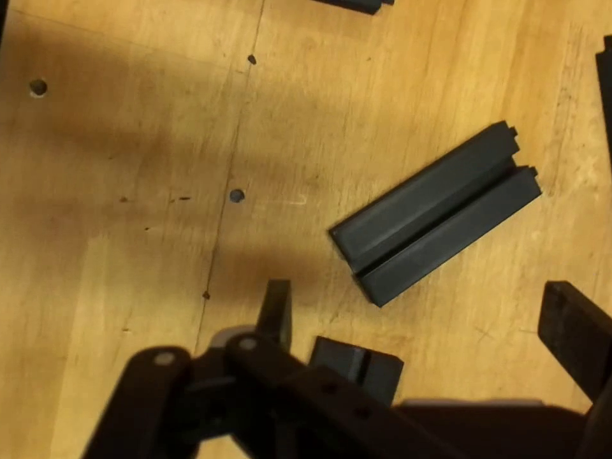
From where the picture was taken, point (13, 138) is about 28.0 centimetres away.
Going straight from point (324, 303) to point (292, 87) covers 14.8 centimetres.
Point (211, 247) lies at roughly 30.6 centimetres from the camera.
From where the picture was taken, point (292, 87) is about 31.0 centimetres away.
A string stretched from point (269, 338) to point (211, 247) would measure 19.4 centimetres.
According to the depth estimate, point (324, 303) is 32.4 centimetres from the camera.
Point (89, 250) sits 29.2 centimetres from the camera.
